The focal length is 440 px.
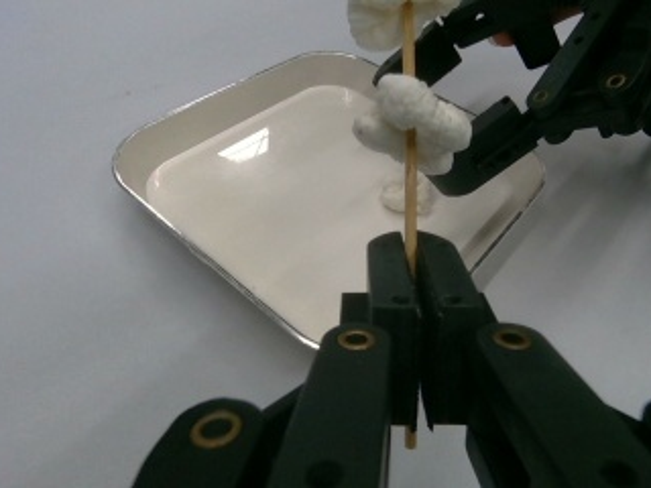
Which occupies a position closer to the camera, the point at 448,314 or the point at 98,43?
the point at 448,314

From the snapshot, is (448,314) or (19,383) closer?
(448,314)

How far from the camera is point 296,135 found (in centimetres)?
22.9

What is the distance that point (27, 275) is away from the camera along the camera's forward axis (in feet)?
0.558

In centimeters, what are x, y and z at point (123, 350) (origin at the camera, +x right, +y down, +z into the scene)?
(-6.7, 3.6, 15.2)

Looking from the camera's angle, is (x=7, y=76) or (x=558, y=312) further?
(x=7, y=76)

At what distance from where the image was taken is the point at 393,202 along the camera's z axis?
19.1cm

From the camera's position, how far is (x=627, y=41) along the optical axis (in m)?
0.133

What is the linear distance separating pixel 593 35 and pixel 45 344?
8.18 inches

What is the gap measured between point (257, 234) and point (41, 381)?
0.285 feet

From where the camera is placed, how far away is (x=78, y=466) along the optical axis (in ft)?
0.424

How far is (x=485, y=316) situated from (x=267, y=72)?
19.9 cm

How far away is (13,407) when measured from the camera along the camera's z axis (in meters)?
0.140

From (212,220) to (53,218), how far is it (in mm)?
64

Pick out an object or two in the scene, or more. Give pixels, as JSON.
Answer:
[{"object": "wooden skewer", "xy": [407, 198]}]

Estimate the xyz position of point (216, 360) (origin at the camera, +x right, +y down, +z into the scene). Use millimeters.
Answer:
(-36, 39, 151)

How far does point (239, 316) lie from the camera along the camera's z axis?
0.162 metres

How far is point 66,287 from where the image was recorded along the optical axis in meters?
0.167
